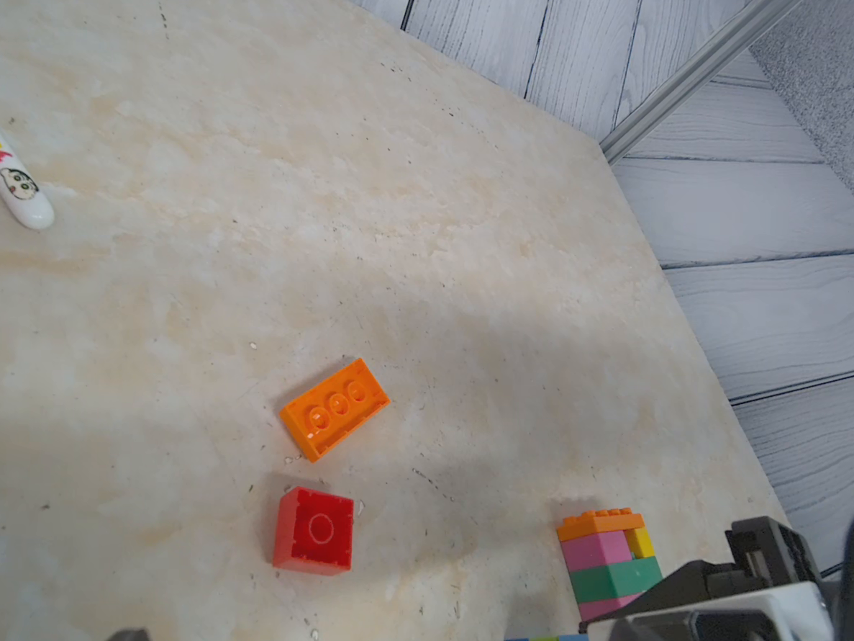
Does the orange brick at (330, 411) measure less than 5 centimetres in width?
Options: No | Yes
Yes
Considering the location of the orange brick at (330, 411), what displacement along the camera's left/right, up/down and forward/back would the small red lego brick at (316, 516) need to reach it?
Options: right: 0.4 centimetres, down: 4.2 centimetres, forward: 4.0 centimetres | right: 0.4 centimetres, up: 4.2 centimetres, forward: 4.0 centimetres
right: 0.4 centimetres, up: 4.2 centimetres, forward: 4.0 centimetres
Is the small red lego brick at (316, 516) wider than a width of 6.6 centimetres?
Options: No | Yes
No
